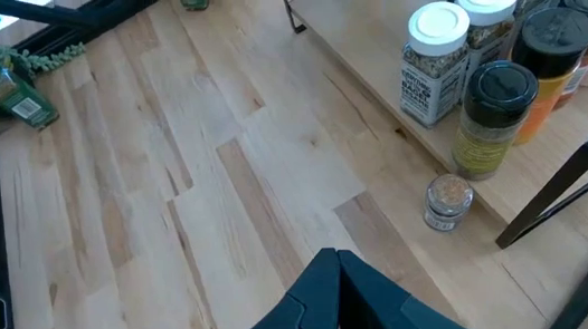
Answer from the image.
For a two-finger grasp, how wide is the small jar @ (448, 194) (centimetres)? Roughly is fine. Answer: 4cm wide.
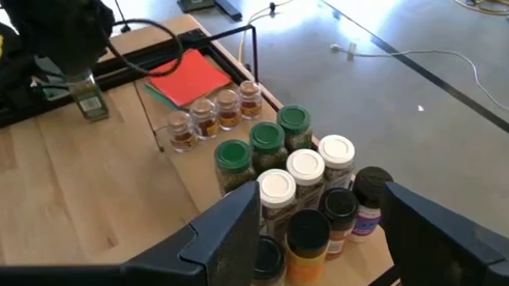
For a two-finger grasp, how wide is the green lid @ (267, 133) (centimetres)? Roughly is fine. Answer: 4cm wide.
